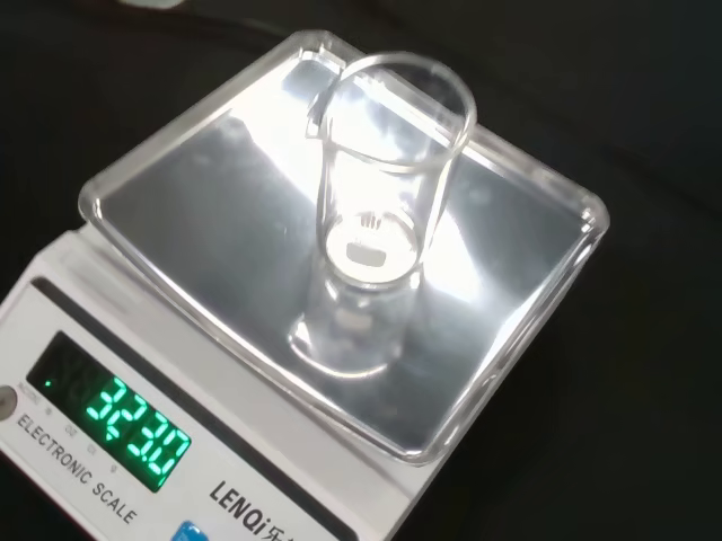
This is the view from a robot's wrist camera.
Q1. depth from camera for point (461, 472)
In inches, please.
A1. 13.0 inches or so.

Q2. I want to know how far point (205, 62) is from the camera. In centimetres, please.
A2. 44.7 centimetres.

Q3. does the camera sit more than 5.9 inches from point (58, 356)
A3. Yep

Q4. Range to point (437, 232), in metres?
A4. Roughly 0.307 metres from the viewpoint.

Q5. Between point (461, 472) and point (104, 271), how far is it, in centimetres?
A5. Straight line: 18.7 centimetres.

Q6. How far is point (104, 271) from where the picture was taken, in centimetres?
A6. About 29.7 centimetres from the camera.

